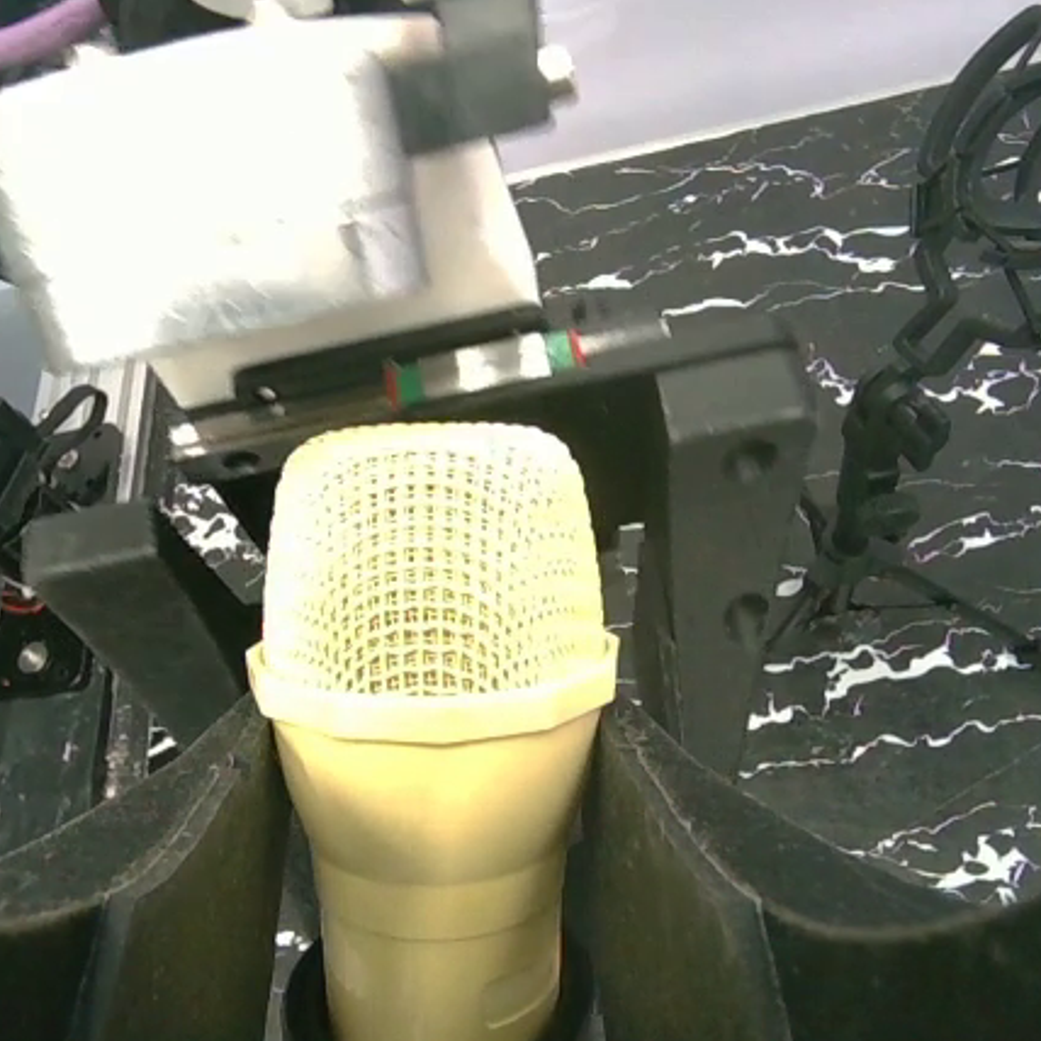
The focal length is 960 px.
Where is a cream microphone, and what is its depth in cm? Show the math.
Pixel: (436, 655)
Opposite edges: (287, 783), (596, 717)
Size in the image = sqrt((596 - 287)^2 + (783 - 717)^2) = 316 px
True size: about 4.0 cm
Depth = focal length * true size / size in the image = 960 * 4.0 / 316 = 12.2 cm
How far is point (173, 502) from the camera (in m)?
0.633
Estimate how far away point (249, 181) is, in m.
0.090
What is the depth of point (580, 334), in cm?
14.5
